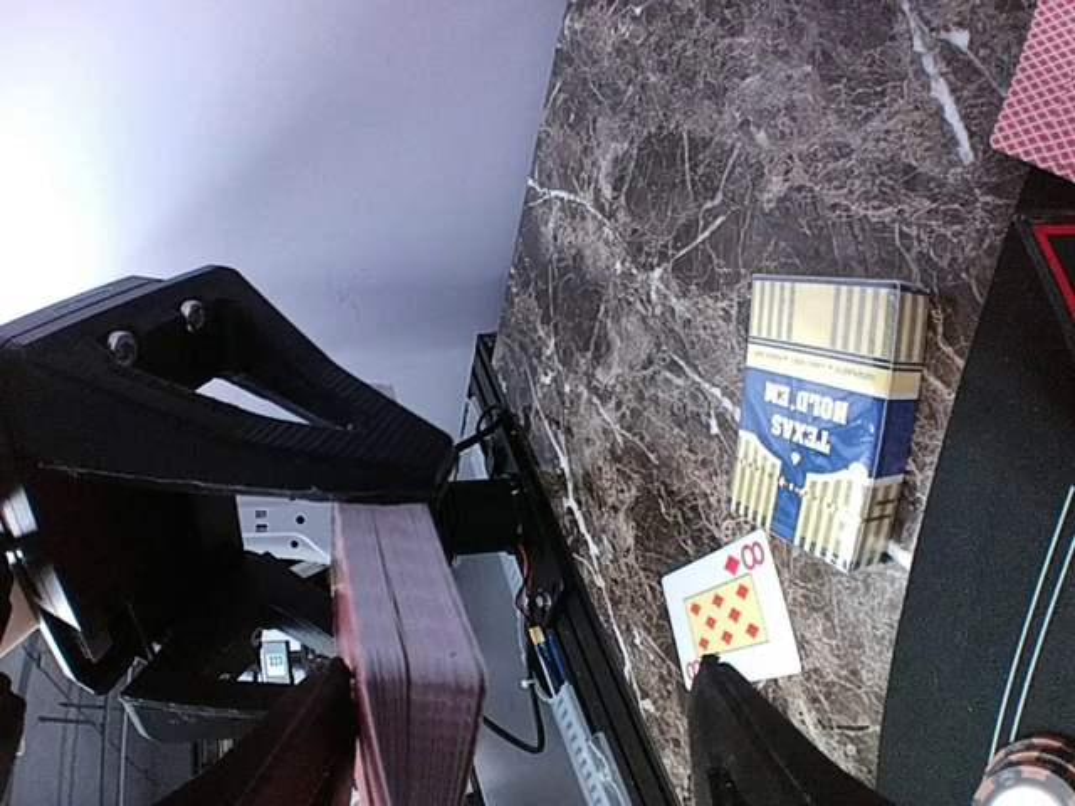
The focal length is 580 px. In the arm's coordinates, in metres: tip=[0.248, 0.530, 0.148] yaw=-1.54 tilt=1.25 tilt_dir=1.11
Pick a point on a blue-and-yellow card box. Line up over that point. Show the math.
Blue-and-yellow card box: pixel (833, 348)
Spot straight below the gripper: (931, 575)
Gap right in the image ≈ -0.029 m
Gap up in the image ≈ 0.070 m
Image right, in the arm's axes = (cos(yaw), sin(yaw)) = (cos(-1.54), sin(-1.54)) = (0.031, -1.000)
Image up, in the arm's axes = (-sin(yaw), cos(yaw)) = (1.000, 0.031)
Move = gap right × image right + gap up × image up = -0.029 × (0.031, -1.000) + 0.070 × (1.000, 0.031) = (0.069, 0.031) m
New position = tip + move = (0.248, 0.530) + (0.069, 0.031) = (0.317, 0.561) m
Length of the move = √(0.069² + 0.031²) = 0.076 m
Lined up to begin with (within 0.02 m)? 0.076 ≥ 0.02, so no
